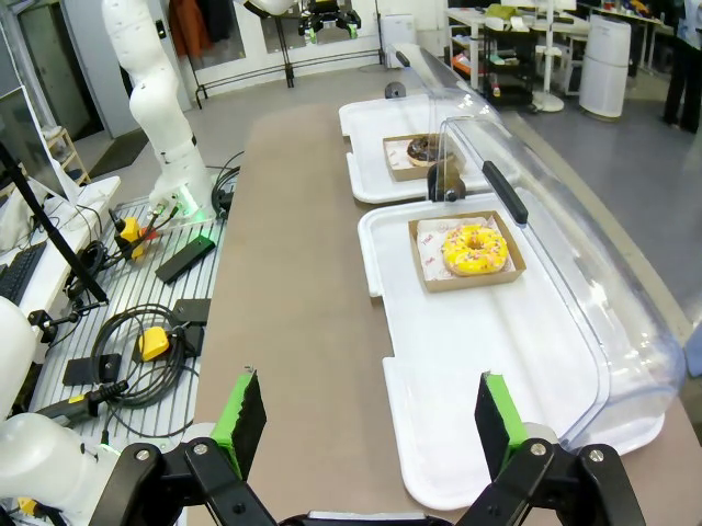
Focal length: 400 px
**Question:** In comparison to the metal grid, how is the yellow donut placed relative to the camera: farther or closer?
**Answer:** closer

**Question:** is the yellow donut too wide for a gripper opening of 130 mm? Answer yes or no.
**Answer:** no

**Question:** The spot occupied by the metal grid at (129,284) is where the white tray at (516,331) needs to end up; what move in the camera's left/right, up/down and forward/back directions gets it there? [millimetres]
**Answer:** 741 mm left / 45 mm up / 396 mm forward

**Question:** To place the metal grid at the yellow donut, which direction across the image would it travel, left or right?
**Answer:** right

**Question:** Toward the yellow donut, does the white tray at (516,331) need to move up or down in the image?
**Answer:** up

